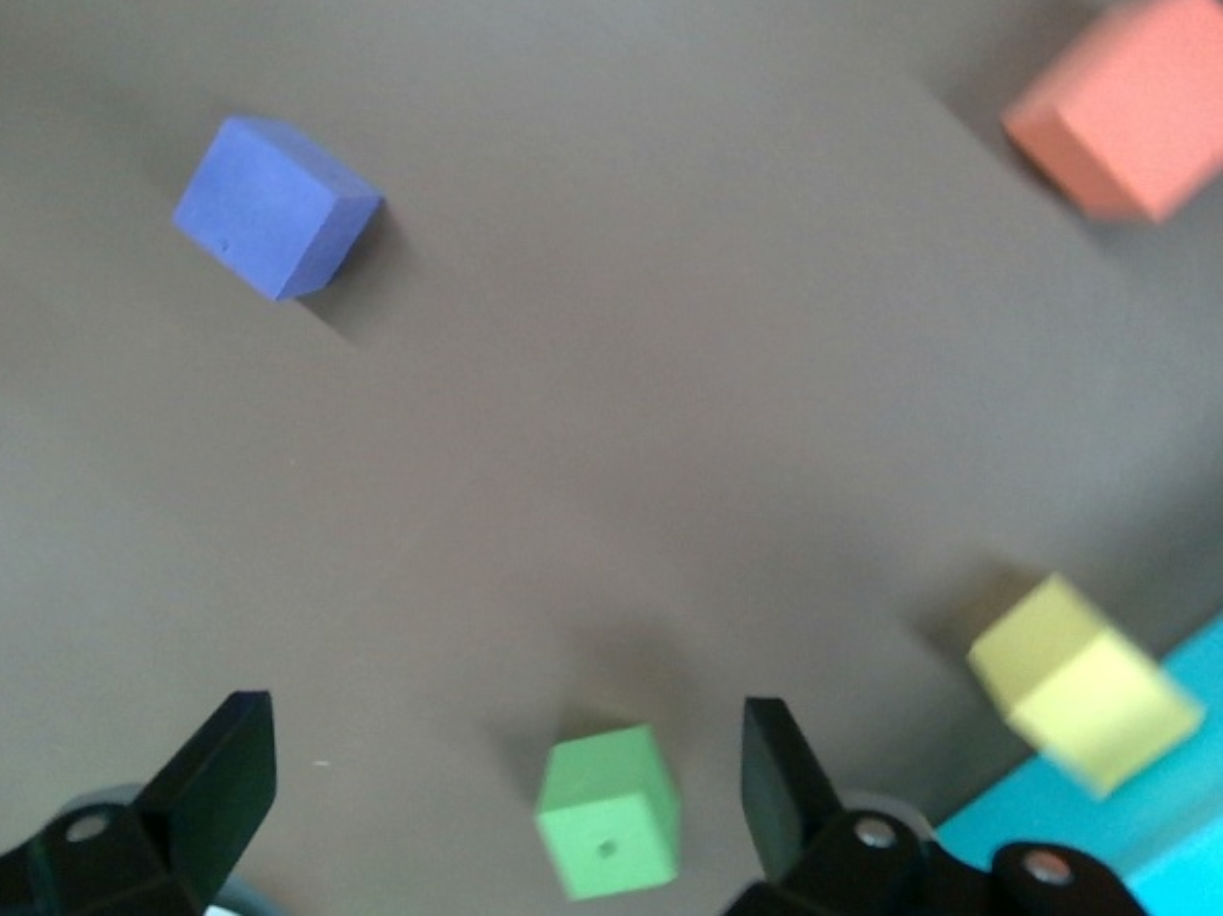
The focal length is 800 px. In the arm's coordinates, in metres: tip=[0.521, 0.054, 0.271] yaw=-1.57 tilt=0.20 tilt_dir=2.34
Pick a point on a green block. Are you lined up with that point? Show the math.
Green block: pixel (607, 811)
Where the gripper would land: (615, 407)
Error right in the image ≈ 0.001 m
Error up in the image ≈ -0.209 m
Image right, in the arm's axes = (cos(yaw), sin(yaw)) = (cos(-1.57), sin(-1.57)) = (0.001, -1.000)
Image up, in the arm's axes = (-sin(yaw), cos(yaw)) = (1.000, 0.001)
Move = error right × image right + error up × image up = 0.001 × (0.001, -1.000) + (-0.209) × (1.000, 0.001) = (-0.209, -0.001) m
Goal = tip + move = (0.521, 0.054) + (-0.209, -0.001) = (0.312, 0.053) m
Distance to move = √((-0.209)² + (-0.001)²) = 0.209 m
Lined up (within 0.02 m)? 0.209 ≥ 0.02, so no
